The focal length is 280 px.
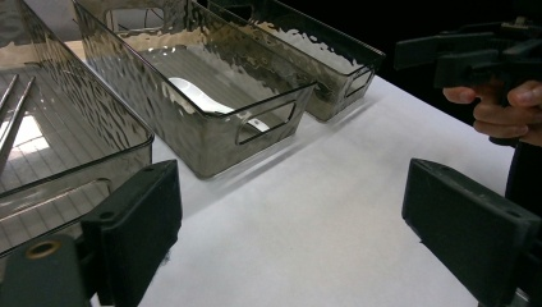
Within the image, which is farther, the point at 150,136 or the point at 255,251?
the point at 255,251

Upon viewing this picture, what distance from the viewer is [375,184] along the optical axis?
32.5 centimetres

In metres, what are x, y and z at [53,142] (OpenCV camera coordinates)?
(-0.199, -0.010, 0.252)

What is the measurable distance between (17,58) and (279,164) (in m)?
0.321

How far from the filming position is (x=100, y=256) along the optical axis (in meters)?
0.062

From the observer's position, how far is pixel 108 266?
6.2 centimetres

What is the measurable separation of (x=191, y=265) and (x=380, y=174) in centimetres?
24.3

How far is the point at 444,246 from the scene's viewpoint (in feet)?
0.255

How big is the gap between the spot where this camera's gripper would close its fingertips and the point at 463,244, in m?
0.061

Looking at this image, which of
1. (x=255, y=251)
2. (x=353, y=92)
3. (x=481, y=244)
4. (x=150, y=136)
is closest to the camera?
(x=481, y=244)

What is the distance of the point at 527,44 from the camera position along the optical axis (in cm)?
20.5

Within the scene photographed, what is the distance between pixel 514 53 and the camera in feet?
0.648

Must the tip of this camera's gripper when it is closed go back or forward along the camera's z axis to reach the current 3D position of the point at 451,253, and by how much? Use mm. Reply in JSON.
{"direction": "back", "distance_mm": 38}

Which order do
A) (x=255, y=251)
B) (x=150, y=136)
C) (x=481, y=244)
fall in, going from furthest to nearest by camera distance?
1. (x=255, y=251)
2. (x=150, y=136)
3. (x=481, y=244)

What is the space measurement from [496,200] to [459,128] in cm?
52.1

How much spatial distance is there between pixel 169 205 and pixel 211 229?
0.499 feet

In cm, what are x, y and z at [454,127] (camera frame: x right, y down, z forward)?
(33.0, -4.8, 49.6)

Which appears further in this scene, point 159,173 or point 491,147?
point 491,147

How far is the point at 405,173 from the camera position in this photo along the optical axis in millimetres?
356

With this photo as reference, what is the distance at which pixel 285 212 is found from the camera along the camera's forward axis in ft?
0.863

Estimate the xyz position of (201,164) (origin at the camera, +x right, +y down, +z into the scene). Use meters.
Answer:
(-0.063, 0.010, 0.252)

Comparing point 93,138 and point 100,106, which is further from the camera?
point 93,138

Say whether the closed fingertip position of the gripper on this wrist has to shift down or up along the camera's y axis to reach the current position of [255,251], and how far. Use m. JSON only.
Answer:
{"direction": "down", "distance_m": 0.072}

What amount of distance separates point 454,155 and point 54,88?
21.16 inches

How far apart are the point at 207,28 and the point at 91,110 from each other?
8.64 inches

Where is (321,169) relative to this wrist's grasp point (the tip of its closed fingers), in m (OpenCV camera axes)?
(0.048, 0.011, 0.206)

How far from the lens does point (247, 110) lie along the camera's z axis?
237 mm
